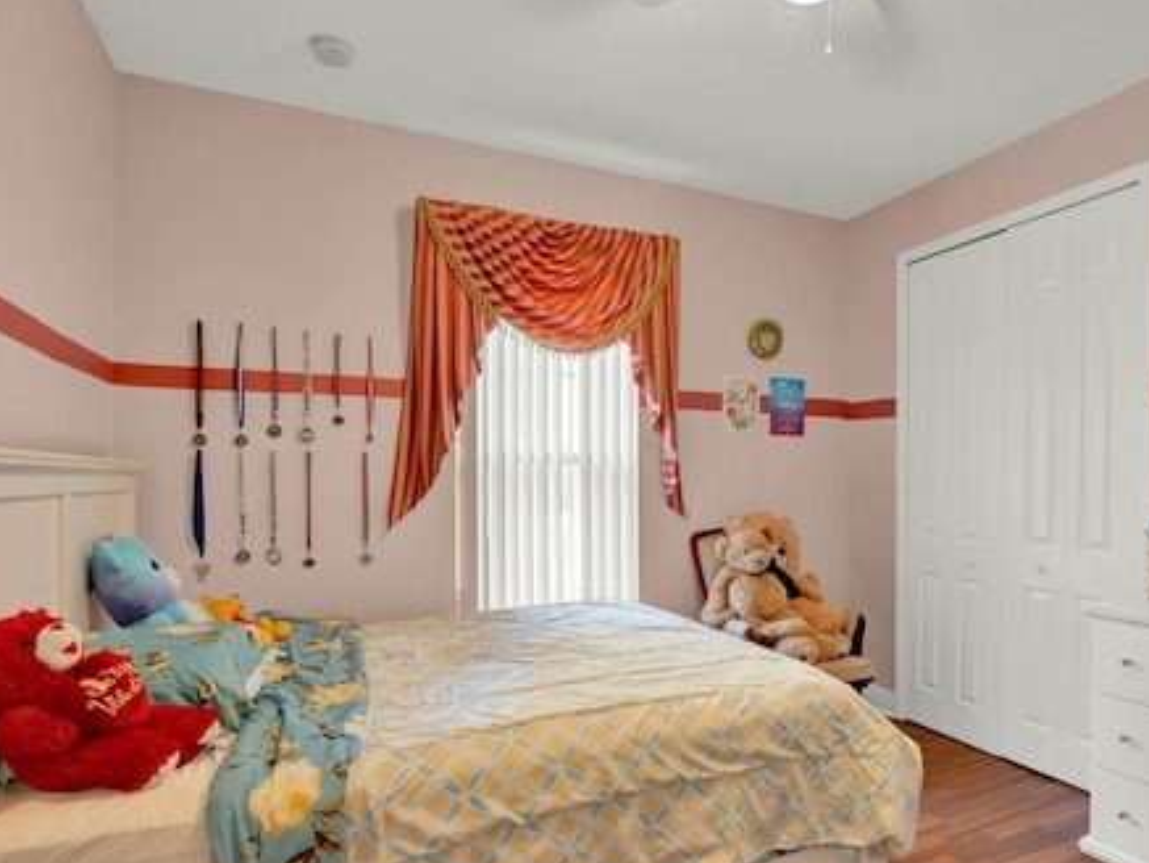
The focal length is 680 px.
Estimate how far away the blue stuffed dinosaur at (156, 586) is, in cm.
201.0
